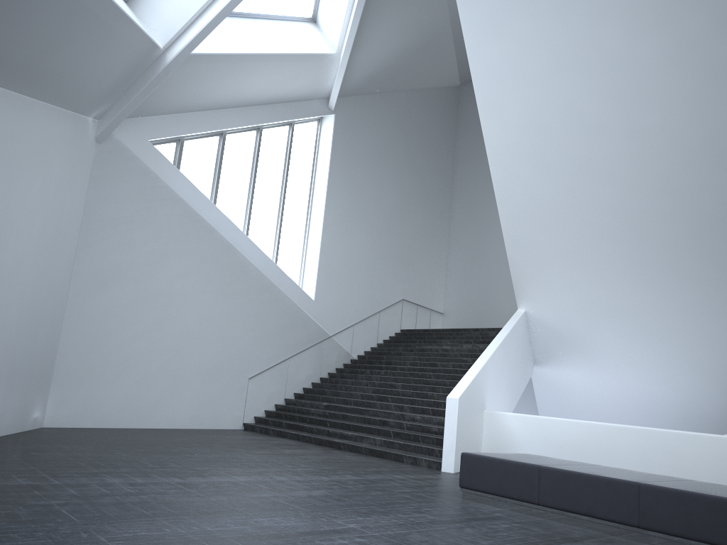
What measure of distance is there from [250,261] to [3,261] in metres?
7.64

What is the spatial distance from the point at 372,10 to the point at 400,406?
9.54 m

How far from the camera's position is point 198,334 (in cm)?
1471

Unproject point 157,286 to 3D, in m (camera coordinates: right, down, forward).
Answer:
(-4.50, 0.30, 13.77)

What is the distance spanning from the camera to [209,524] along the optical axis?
5207 millimetres

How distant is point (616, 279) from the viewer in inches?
522

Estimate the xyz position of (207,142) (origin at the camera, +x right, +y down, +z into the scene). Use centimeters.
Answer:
(-393, -329, 1590)

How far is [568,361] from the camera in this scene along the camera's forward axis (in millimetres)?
16596

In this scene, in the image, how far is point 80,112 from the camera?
11461mm

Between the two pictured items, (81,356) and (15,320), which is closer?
(15,320)

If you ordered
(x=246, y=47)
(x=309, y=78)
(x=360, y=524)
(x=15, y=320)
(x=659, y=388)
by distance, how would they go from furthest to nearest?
1. (x=309, y=78)
2. (x=659, y=388)
3. (x=246, y=47)
4. (x=15, y=320)
5. (x=360, y=524)

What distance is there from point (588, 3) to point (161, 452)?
31.1ft

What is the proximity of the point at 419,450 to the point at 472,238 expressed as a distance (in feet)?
48.0

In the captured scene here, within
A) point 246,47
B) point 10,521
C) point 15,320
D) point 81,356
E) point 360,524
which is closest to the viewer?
point 10,521

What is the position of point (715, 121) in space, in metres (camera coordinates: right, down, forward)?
(5.31, -2.28, 9.50)

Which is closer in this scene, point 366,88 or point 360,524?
point 360,524

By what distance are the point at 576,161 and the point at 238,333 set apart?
29.3ft

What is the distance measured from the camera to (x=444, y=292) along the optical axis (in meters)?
25.7

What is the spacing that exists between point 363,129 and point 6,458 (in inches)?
615

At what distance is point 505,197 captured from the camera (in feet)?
46.0

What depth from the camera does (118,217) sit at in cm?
1299

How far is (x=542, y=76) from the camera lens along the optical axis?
11176 millimetres

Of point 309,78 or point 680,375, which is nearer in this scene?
point 680,375
